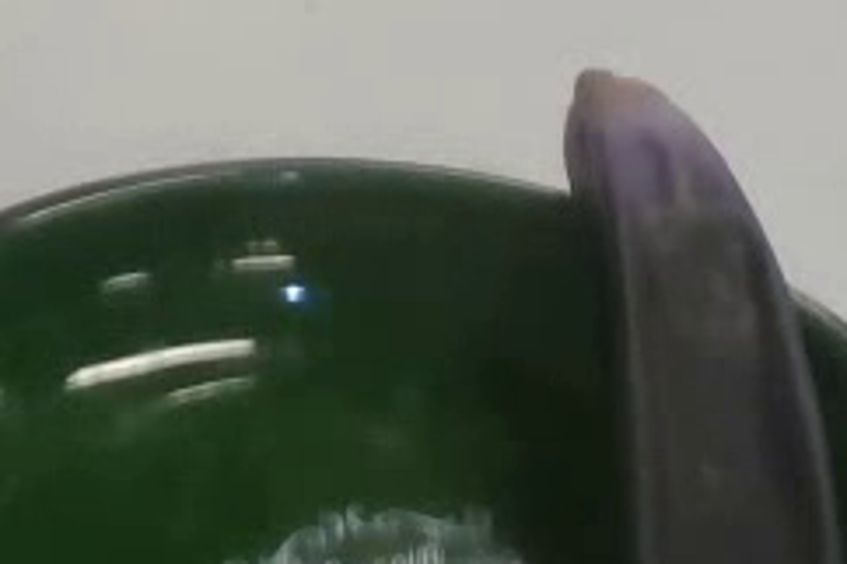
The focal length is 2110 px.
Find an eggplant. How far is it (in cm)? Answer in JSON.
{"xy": [712, 481], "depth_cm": 35.3}
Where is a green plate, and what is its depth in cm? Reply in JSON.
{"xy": [26, 544], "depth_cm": 37.7}
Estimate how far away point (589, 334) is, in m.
0.428
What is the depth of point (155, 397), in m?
0.411
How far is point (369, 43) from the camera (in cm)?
56.6
